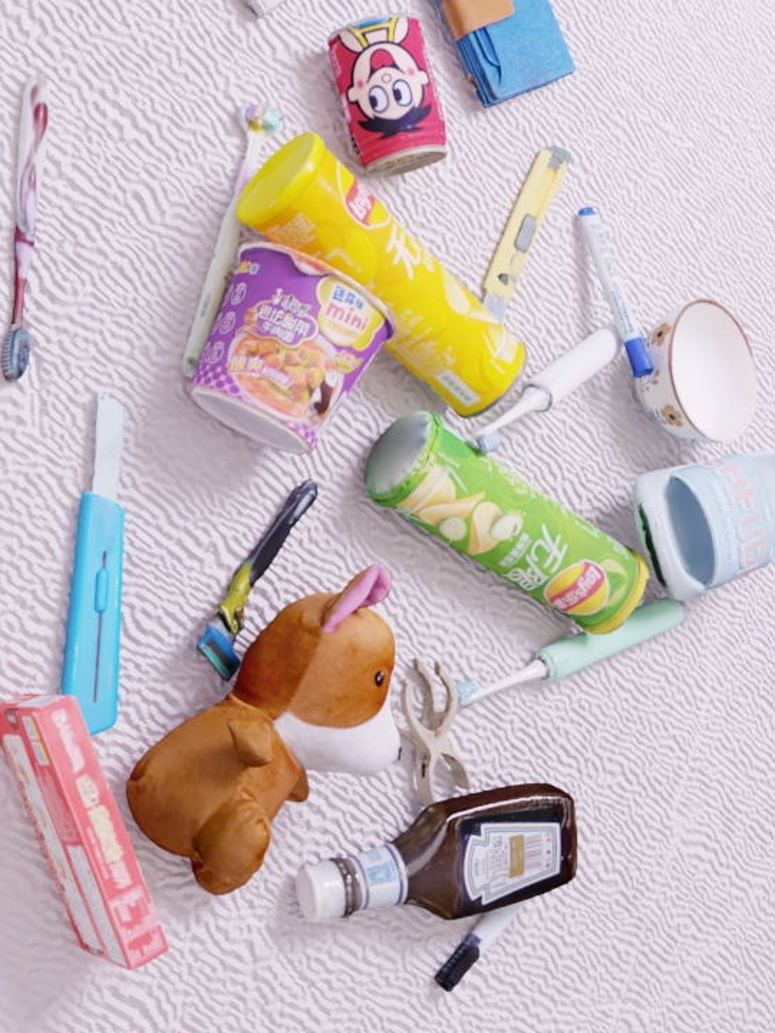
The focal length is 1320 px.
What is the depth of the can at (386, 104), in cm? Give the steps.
Edge pixels: (370, 19), (406, 172)
True size across the line of sight ≈ 10.7 cm
Size in pixels = √((406 − 370)² + (172 − 19)²) = 157 px
Distance from the camera = focal length × true size ÷ size in pixels = 1320 × 10.7 ÷ 157 = 90.0 cm
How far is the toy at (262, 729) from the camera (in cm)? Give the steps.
Edge pixels: (390, 572), (141, 832)
True size across the line of sight ≈ 21.5 cm
Size in pixels = √((390 − 141)² + (832 − 572)²) = 360 px
Distance from the camera = focal length × true size ÷ size in pixels = 1320 × 21.5 ÷ 360 = 78.8 cm
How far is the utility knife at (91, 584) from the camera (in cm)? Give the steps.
Edge pixels: (106, 394), (89, 731)
True size across the line of sight ≈ 20.0 cm
Size in pixels = √((106 − 89)² + (731 − 394)²) = 337 px
Distance from the camera = focal length × true size ÷ size in pixels = 1320 × 20.0 ÷ 337 = 78.3 cm
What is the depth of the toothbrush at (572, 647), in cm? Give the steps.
Edge pixels: (459, 701), (684, 608)
True size across the line of sight ≈ 18.2 cm
Size in pixels = √((684 − 459)² + (701 − 608)²) = 243 px
Distance from the camera = focal length × true size ÷ size in pixels = 1320 × 18.2 ÷ 243 = 98.9 cm
